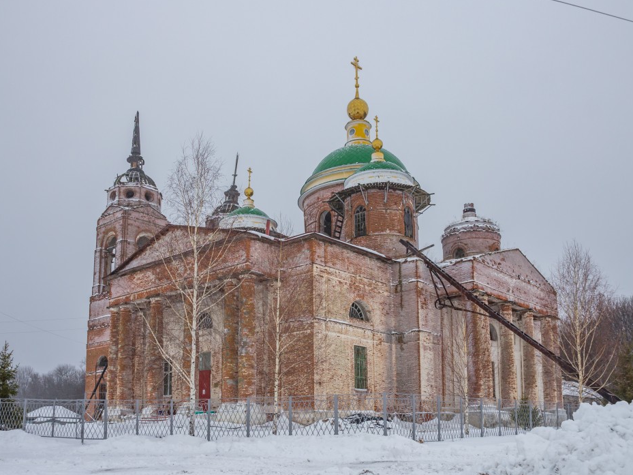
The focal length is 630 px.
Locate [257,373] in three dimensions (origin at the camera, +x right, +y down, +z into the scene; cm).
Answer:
(-215, 495, 2297)

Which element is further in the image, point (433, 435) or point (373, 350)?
point (373, 350)

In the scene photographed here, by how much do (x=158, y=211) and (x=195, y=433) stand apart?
2937 centimetres

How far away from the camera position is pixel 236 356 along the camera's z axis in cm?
2275

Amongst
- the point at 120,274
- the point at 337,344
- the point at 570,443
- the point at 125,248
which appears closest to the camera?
the point at 570,443

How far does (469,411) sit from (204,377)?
1065 cm

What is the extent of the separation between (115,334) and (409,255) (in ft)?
44.9

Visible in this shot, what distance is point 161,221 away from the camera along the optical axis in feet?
147

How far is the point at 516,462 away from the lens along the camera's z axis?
7.61 metres

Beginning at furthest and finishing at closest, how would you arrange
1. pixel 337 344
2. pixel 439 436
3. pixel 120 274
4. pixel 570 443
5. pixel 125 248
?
pixel 125 248 → pixel 120 274 → pixel 337 344 → pixel 439 436 → pixel 570 443

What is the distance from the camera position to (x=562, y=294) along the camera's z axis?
89.4 feet

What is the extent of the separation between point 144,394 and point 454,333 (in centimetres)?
1344

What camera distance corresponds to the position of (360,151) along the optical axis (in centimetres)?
3453

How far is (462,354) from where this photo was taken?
25.1 metres

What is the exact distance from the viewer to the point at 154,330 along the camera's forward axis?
2588 centimetres

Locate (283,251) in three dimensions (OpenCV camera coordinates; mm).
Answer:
(-1284, 551, 24367)

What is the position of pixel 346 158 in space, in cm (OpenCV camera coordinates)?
(163, -429, 3444)

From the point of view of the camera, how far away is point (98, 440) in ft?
53.6

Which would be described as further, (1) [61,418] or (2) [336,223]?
(2) [336,223]

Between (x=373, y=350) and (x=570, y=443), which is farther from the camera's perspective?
(x=373, y=350)

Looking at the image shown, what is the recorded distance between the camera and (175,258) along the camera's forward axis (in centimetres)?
2499

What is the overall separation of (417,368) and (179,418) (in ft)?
31.8

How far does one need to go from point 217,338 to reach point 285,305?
143 inches
